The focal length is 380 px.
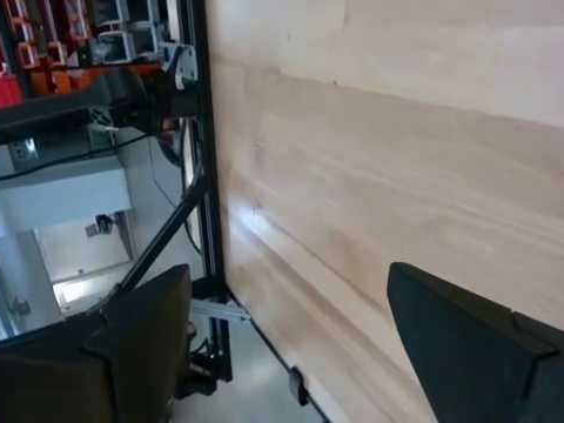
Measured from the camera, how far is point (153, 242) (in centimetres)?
65.7

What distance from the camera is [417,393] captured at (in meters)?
0.348

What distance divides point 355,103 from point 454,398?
285mm

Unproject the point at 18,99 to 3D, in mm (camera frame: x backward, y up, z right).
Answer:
(-2165, 681, -1597)

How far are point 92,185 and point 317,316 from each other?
527.5 centimetres

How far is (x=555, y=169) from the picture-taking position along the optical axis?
214mm

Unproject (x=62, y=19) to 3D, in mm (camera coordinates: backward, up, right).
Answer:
(-1880, 1001, -1140)

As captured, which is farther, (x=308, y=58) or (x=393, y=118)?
(x=308, y=58)

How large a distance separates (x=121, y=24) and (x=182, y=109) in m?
1.677

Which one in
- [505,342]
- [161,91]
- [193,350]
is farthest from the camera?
[193,350]

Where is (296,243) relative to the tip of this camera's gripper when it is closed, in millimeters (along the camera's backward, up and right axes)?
(-367, -21, 16)

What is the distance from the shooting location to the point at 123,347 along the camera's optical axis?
6.1 centimetres

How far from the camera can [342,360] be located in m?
0.446

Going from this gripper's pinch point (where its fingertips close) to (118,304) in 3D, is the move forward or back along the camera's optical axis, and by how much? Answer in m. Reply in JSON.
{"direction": "back", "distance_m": 0.034}

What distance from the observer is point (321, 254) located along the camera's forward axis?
43.3cm

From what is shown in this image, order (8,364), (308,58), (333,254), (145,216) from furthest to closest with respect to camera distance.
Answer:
(145,216) → (333,254) → (308,58) → (8,364)

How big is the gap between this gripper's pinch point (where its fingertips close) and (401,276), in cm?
3.0

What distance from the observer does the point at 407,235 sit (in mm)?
315

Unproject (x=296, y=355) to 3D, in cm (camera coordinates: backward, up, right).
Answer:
(-55.6, -21.1, 2.1)

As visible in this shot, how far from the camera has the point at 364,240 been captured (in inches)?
14.28

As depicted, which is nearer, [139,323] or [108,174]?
[139,323]

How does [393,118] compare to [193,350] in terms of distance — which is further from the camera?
[193,350]

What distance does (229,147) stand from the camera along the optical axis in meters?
0.599

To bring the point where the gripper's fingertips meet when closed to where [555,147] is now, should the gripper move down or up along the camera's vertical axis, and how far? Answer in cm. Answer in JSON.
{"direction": "up", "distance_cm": 5.3}

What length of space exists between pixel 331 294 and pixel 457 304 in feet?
1.189

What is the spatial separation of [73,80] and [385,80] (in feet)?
7.706

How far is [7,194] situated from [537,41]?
5.648m
